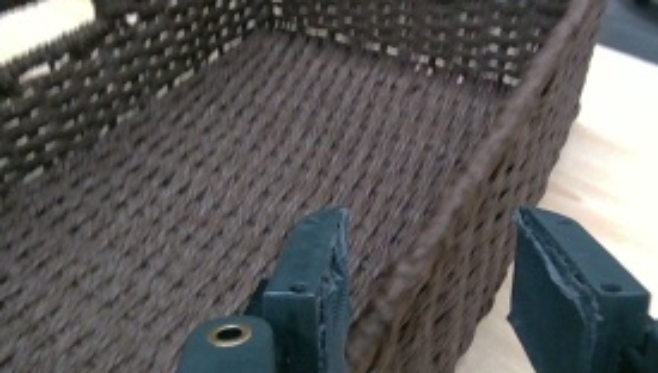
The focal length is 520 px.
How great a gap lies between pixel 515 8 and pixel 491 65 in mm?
40

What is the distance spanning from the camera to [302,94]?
360 millimetres

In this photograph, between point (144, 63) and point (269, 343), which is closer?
point (269, 343)

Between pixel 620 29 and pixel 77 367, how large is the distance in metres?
1.831

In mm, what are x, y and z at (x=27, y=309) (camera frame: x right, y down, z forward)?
(-139, 58, 255)

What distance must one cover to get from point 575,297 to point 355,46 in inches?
13.47

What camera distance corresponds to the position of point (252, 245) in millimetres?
271

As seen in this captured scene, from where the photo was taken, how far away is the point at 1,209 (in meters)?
0.301

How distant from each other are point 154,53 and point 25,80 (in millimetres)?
80

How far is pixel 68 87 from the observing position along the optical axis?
1.045 ft

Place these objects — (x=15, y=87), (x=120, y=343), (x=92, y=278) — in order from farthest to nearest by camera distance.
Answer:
(x=15, y=87) > (x=92, y=278) > (x=120, y=343)

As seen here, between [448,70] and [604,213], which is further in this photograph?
[448,70]

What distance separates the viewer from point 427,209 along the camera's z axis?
27.5cm

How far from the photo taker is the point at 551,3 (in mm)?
302

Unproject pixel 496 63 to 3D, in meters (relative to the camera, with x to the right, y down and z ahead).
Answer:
(0.112, -0.082, 0.340)

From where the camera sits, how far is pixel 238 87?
37.2cm

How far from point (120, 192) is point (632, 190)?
30.0 cm

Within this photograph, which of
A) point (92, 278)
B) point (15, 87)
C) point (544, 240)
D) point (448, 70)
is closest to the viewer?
point (544, 240)

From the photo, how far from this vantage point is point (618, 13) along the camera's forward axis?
169.8 cm

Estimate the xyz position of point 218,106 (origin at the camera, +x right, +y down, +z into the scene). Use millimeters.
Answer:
(-71, -52, 357)

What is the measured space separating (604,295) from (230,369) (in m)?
0.050

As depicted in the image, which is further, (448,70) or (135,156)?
(448,70)

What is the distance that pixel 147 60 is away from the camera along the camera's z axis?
0.353 meters
